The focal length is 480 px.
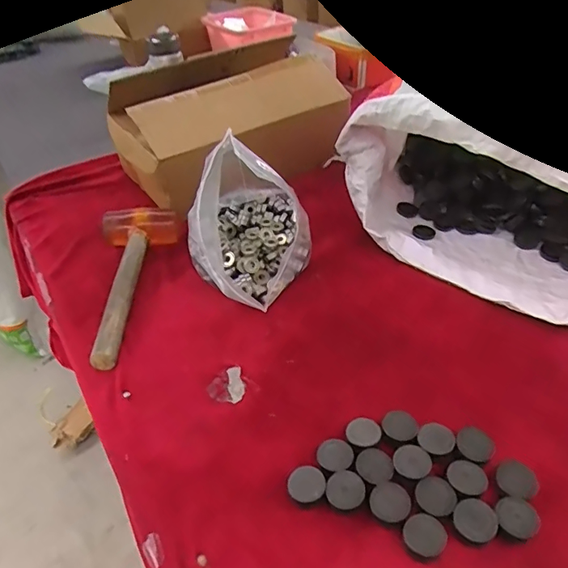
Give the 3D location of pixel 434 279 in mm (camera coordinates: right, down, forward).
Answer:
(194, -6, 626)

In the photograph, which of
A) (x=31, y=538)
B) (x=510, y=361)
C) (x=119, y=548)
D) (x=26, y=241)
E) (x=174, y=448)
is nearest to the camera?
(x=174, y=448)

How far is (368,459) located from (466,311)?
0.244m

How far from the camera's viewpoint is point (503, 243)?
689 millimetres

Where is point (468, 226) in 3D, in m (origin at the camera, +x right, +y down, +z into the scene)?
(0.269, -0.084, 0.708)

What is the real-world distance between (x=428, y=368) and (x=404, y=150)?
412mm

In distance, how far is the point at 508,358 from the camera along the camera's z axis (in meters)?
0.531

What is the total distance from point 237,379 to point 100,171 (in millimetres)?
578

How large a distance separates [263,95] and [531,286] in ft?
1.767

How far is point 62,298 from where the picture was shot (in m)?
0.639

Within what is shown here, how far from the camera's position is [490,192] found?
714mm

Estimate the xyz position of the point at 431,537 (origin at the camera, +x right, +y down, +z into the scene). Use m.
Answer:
(0.118, 0.203, 0.387)

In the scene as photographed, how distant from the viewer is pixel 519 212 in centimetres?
70.0

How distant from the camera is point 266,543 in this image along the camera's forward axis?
0.406m

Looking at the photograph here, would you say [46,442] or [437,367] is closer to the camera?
[437,367]

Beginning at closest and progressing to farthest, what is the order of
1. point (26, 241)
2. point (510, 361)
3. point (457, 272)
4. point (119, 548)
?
point (510, 361) → point (457, 272) → point (26, 241) → point (119, 548)

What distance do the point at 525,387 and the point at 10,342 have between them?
1.583 meters

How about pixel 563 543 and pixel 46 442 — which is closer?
pixel 563 543

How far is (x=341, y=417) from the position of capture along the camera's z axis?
485mm

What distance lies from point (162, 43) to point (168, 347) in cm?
73.2

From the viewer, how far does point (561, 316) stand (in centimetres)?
55.5

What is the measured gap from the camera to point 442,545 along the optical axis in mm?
384

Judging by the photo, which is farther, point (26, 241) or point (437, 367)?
point (26, 241)
